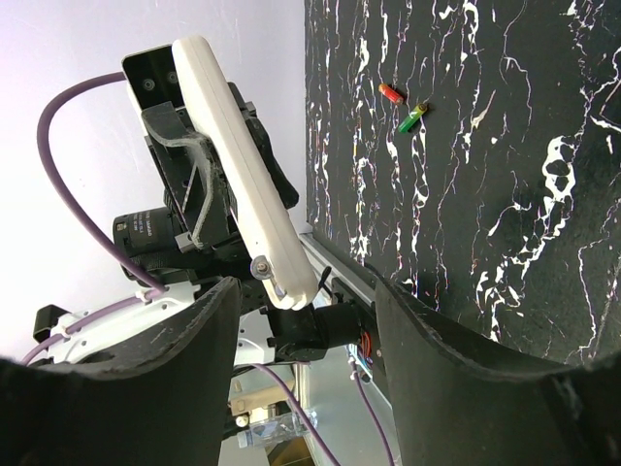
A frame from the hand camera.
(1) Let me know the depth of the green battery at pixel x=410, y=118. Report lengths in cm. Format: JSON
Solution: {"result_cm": 39.7}
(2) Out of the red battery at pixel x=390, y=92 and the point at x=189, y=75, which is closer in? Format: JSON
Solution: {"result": "point at x=189, y=75"}
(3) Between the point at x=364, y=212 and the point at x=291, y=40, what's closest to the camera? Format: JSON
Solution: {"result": "point at x=364, y=212"}
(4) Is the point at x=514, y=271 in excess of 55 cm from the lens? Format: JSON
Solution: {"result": false}
